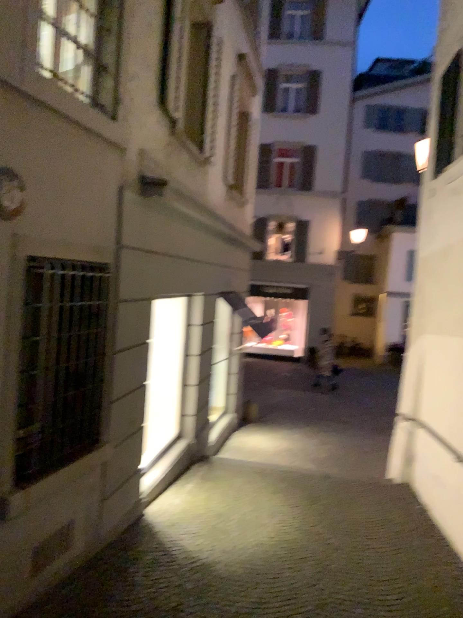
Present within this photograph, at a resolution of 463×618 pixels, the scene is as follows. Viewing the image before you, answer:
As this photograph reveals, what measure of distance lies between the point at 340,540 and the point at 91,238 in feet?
11.5

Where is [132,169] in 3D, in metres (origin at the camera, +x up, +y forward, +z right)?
(1.12, 4.32, -0.82)

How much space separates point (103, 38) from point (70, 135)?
1.03 meters

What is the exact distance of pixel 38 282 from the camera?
10.2 feet

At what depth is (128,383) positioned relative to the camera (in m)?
4.66

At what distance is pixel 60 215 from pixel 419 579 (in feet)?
12.9

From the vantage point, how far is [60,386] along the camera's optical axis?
371 centimetres

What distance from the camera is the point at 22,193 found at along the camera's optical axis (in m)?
2.90

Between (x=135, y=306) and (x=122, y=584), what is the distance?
2.21 meters

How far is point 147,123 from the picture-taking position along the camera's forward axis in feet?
14.9

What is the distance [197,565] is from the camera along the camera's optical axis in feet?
13.5

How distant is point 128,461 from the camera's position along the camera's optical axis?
475 centimetres

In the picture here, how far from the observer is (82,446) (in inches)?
151

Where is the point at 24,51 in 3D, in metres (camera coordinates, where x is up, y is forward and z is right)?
(1.39, 2.85, -1.14)

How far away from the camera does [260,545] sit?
179 inches

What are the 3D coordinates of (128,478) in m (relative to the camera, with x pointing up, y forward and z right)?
(-1.63, 4.76, -0.95)
